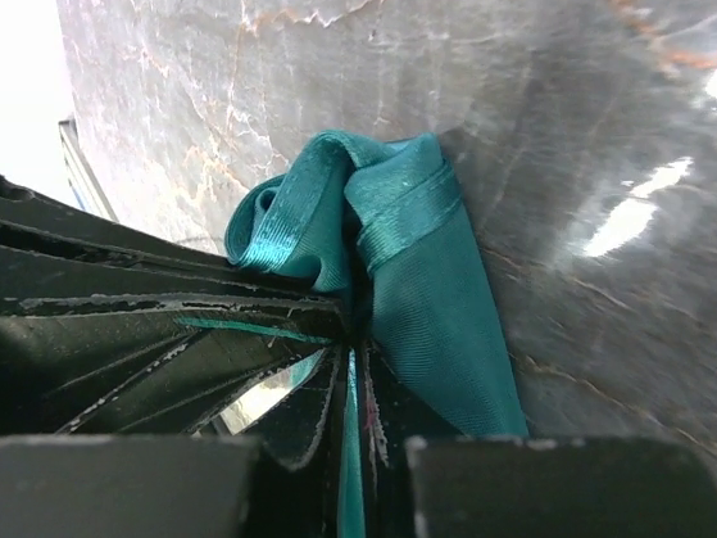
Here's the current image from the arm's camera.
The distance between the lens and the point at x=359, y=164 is 11.0 centimetres.
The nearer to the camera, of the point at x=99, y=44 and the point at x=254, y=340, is the point at x=254, y=340.
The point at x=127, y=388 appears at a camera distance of 11.5 centimetres.
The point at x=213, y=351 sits 11.8 centimetres from the camera.
